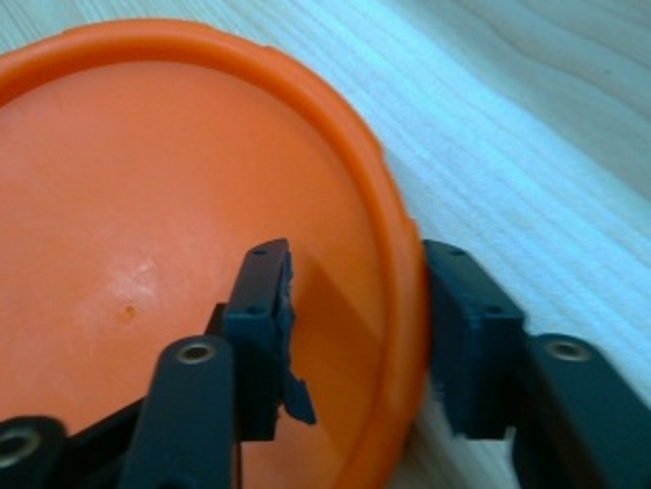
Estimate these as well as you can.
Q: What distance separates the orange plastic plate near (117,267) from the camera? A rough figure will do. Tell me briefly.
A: Maybe 4 inches.
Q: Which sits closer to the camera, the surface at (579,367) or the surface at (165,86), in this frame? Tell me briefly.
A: The surface at (579,367), by the look of it.
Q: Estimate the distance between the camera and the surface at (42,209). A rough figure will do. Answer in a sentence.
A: I'd say 5 inches.
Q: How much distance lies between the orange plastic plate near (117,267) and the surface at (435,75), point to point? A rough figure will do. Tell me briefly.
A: Close to 4 inches.
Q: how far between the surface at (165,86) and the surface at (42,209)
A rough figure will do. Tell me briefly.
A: Looks like 2 inches.
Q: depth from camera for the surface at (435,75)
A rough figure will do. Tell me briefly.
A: Estimated at 5 inches.
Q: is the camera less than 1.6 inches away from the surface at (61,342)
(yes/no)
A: No.
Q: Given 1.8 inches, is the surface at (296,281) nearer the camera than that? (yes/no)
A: No.
